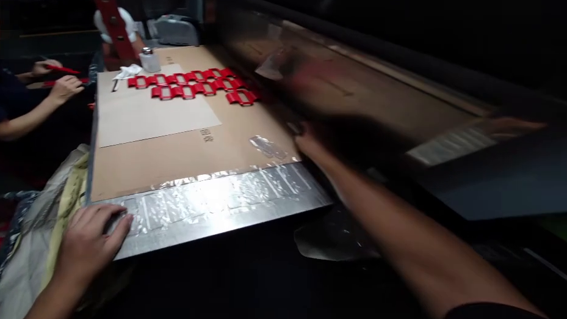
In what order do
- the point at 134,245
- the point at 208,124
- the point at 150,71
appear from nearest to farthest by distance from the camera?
the point at 134,245, the point at 208,124, the point at 150,71

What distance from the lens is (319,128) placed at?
54.0cm

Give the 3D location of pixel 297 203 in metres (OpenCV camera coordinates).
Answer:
(0.020, 0.110, 0.437)

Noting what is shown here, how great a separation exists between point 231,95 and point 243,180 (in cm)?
35.6

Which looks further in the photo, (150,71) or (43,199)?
(150,71)

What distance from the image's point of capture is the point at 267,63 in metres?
0.509

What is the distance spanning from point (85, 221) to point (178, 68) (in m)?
0.704

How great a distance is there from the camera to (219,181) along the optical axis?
0.403 m

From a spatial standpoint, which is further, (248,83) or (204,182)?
(248,83)

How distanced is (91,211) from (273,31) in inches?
27.51

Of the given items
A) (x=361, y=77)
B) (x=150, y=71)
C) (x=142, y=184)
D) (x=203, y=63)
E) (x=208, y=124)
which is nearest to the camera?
(x=142, y=184)

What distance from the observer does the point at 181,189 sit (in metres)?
0.365

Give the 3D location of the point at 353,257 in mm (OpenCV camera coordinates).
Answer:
(147, 311, 633)

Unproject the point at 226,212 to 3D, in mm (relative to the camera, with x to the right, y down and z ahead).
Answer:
(-105, 132, 373)

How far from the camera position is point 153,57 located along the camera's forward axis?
19.76 inches

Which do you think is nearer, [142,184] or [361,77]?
[142,184]

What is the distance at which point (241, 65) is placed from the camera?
70.3 centimetres

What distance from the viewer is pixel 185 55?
0.681 metres

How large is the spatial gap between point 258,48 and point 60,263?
826 millimetres

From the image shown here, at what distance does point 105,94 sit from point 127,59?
0.726 feet

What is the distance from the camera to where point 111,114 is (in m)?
0.397

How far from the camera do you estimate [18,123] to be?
311 mm

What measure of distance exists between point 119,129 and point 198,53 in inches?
24.55
